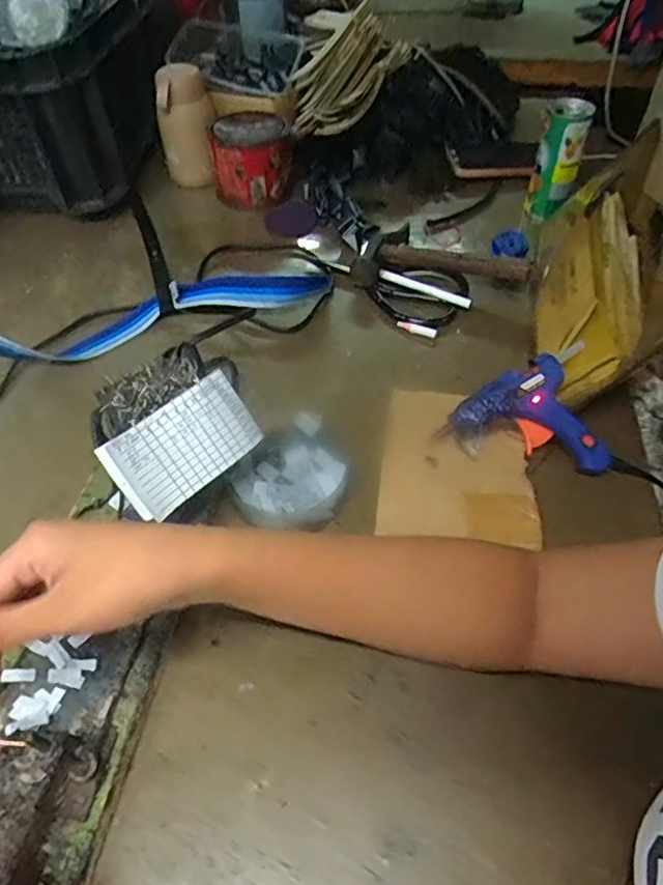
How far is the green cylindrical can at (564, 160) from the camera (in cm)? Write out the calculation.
Edges: (575, 97), (539, 223)
Real span ≈ 15.2 cm
Span in pixels = sqrt((575 - 539)^2 + (223 - 97)^2) = 131 px
Focal length ≈ 590 px
Distance = focal length * real span / span in pixels = 590 * 15.2 / 131 = 68.5 cm
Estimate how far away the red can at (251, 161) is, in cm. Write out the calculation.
Edges: (251, 113), (251, 209)
Real span ≈ 12.8 cm
Span in pixels = 209 - 113 = 96 px
Distance = focal length * real span / span in pixels = 590 * 12.8 / 96 = 78.7 cm
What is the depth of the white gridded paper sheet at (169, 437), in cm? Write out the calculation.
Edges: (119, 491), (246, 407)
Real span ≈ 10.5 cm
Span in pixels = sqrt((246 - 119)^2 + (491 - 407)^2) = 152 px
Distance = focal length * real span / span in pixels = 590 * 10.5 / 152 = 40.8 cm
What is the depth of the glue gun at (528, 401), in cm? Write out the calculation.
Edges: (446, 429), (589, 430)
Real span ≈ 12.1 cm
Span in pixels = sqrt((589 - 446)^2 + (430 - 429)^2) = 143 px
Distance = focal length * real span / span in pixels = 590 * 12.1 / 143 = 49.9 cm
